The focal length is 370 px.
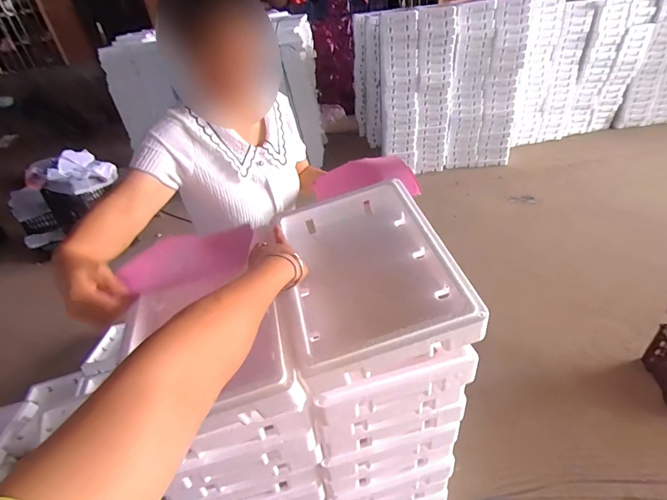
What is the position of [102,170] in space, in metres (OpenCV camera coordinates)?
(-1.312, -0.453, 2.095)

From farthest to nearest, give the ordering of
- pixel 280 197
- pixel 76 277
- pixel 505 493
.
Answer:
pixel 505 493 > pixel 280 197 > pixel 76 277

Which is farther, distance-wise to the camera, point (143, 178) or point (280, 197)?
point (280, 197)

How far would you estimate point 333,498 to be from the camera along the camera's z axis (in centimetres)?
68.8

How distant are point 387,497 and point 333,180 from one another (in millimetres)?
735

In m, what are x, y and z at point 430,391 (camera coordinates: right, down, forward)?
(0.153, 0.222, 0.578)

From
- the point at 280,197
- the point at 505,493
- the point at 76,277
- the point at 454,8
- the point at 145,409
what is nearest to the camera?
the point at 145,409

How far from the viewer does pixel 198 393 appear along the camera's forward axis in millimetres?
304

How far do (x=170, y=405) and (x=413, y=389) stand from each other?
1.281ft

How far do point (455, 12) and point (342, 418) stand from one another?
8.869 feet

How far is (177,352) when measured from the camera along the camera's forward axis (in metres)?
0.301

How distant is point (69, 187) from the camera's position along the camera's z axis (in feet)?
6.515

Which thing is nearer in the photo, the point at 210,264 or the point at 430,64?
the point at 210,264

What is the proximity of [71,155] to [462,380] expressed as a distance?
2130 millimetres

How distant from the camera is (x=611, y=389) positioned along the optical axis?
58.79 inches

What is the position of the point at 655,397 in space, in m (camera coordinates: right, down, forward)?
(1.215, 0.558, 1.390)

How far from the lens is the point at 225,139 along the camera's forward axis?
0.814 meters

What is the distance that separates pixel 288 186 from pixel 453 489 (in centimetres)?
112.0

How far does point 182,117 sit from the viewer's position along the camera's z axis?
2.488ft

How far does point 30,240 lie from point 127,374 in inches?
96.23

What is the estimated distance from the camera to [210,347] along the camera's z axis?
32.6 centimetres

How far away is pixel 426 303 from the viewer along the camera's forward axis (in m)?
0.578

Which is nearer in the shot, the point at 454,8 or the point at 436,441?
the point at 436,441
